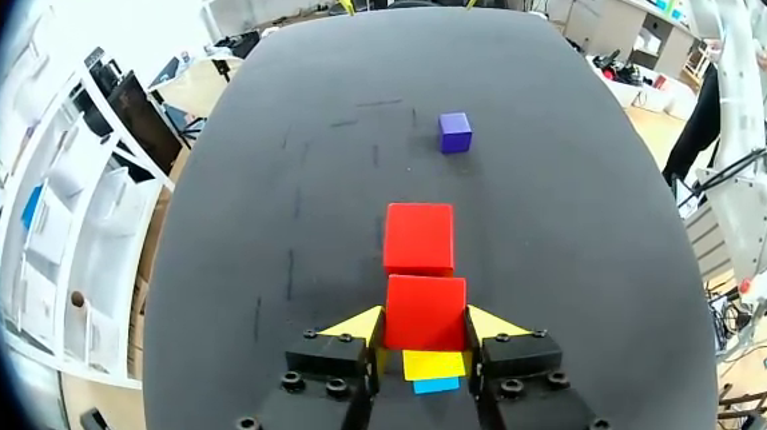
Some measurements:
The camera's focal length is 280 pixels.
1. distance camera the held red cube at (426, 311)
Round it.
The held red cube at (426, 311) has a depth from the camera of 4 inches.
